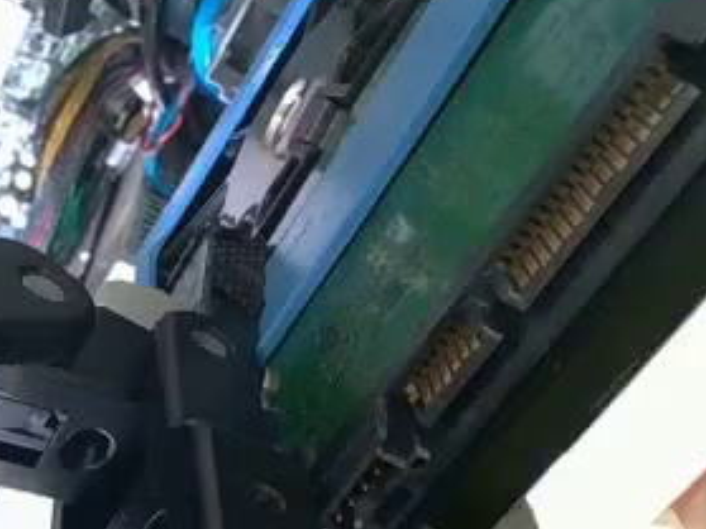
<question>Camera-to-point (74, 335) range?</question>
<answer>Approximately 10.5 centimeters.</answer>
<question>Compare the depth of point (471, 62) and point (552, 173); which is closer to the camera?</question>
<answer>point (552, 173)</answer>
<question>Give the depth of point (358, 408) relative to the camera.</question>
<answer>Around 10.9 centimeters.</answer>
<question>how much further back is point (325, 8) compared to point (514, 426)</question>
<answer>About 7.2 centimeters further away.</answer>
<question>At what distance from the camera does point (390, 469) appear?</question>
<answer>10.5 centimeters.</answer>
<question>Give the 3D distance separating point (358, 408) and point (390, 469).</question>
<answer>Just about 0.8 centimeters.</answer>
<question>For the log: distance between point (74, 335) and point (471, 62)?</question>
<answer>The distance is about 5.5 centimeters.</answer>
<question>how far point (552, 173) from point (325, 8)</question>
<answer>Somewhere around 8.6 centimeters.</answer>
